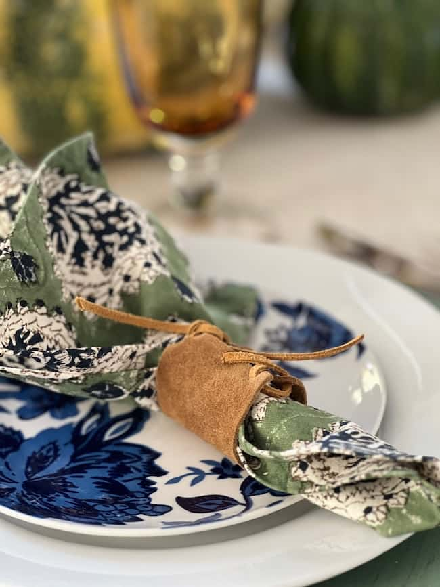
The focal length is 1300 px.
measured distance the leather tie knot near (207, 330) to the brown leather napkin ring near (214, 376): 3.0 centimetres.
estimated depth of the brown leather napkin ring near (214, 376): 51.7 centimetres.
greater camera distance (the point at (216, 431), the point at (377, 309)): The point at (377, 309).
the leather tie knot near (207, 330) range from camera: 54.0 centimetres.
real distance the point at (377, 309) to the point at (216, 431): 13.9 centimetres.
